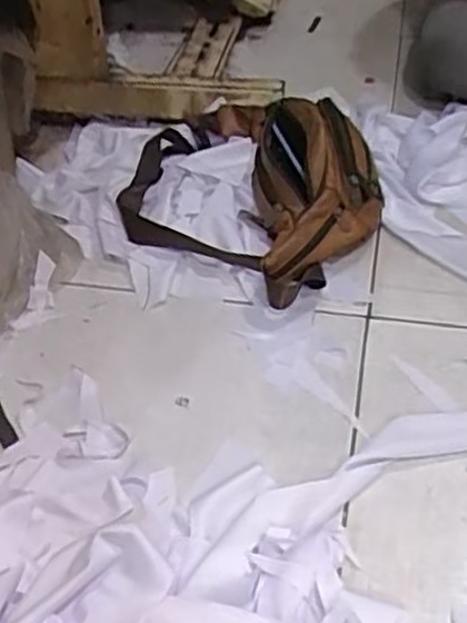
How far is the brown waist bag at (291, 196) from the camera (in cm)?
97.7
